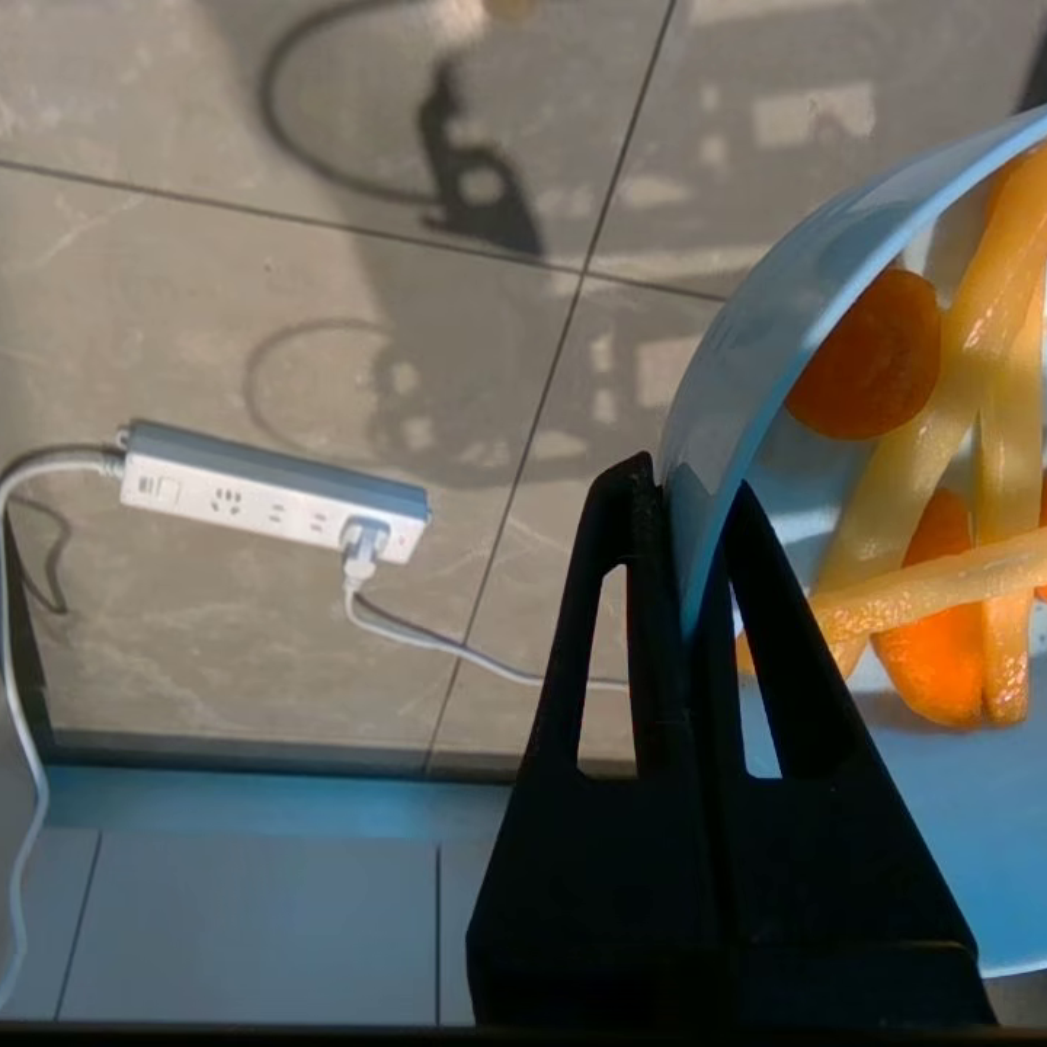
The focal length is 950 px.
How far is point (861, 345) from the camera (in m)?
0.128
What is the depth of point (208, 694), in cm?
91.5
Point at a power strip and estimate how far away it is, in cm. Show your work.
Pixel: (201, 477)
Edge pixels: (125, 460), (426, 527)
Apparent size = √((426 - 125)² + (527 - 460)²) = 308 px
Actual size ≈ 21.1 cm
Depth = focal length · actual size / apparent size = 950 · 21.1 / 308 = 65.1 cm
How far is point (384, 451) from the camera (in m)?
0.690
